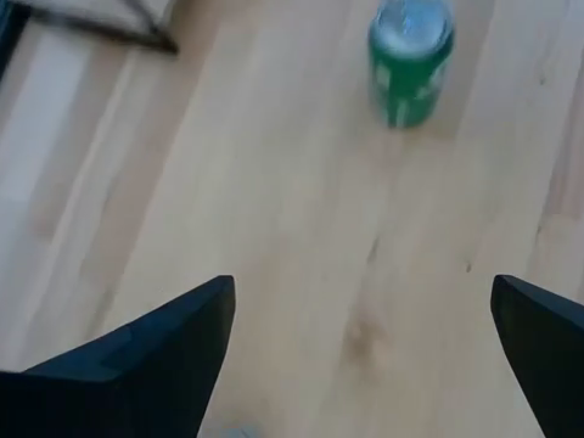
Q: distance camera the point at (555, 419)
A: 7.6cm
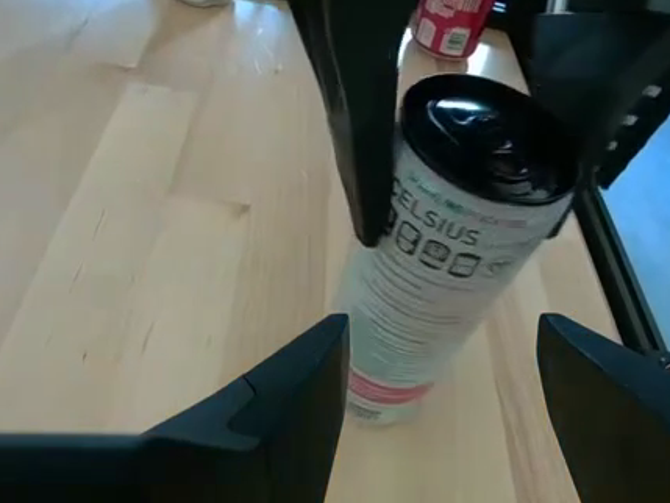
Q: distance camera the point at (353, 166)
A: 13.4cm
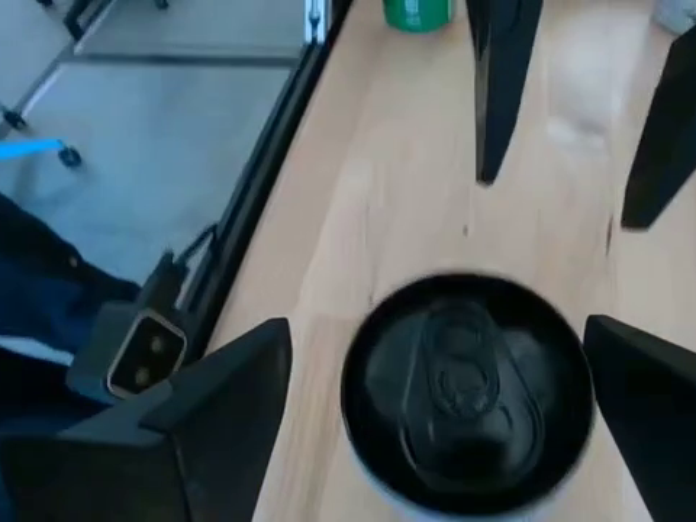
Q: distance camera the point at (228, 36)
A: 183.3cm
